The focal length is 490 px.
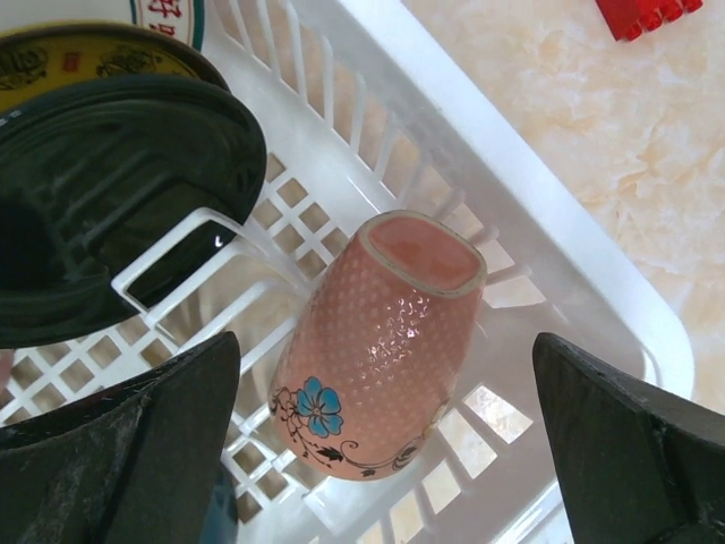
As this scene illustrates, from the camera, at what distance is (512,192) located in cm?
15.9

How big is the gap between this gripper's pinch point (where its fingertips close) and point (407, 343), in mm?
35

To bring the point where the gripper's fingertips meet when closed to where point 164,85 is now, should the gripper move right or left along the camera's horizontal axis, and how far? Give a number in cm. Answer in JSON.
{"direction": "left", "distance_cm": 7.8}

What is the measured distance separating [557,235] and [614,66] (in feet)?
0.738

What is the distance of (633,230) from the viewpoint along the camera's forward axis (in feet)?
1.003

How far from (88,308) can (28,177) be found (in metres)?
0.088

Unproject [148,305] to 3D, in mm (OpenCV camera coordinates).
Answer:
(-110, 17, 261)

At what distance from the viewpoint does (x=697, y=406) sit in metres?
0.087

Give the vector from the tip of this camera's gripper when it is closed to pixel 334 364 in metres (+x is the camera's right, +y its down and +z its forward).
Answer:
(-0.018, 0.014, 0.043)

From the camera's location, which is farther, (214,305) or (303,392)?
(214,305)

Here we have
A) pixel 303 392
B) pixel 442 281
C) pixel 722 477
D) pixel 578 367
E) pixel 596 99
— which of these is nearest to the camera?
pixel 722 477

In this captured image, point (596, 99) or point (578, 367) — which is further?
point (596, 99)

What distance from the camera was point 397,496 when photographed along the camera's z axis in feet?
0.732

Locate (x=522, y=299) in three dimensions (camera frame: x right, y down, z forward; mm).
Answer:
(78, 14, 233)

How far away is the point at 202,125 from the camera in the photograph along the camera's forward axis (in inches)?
8.24

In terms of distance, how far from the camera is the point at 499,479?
0.571 feet

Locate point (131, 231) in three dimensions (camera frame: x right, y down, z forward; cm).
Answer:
(-10.9, -1.9, 24.0)

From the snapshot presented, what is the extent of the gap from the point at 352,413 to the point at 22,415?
21.0cm

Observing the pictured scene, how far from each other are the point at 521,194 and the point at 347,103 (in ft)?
0.420

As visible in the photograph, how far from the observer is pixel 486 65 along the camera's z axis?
1.027 ft

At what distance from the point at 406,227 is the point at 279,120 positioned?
14.2cm

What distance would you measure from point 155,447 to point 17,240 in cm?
14.2

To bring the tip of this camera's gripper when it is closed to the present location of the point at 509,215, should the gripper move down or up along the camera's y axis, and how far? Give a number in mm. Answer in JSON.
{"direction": "up", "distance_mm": 42}

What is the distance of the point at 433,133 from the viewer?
0.580 ft

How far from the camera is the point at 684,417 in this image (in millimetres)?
80

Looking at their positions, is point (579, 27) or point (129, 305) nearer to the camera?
point (129, 305)

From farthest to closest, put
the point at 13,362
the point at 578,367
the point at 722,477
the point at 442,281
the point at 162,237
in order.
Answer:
the point at 13,362 > the point at 162,237 > the point at 442,281 > the point at 578,367 > the point at 722,477
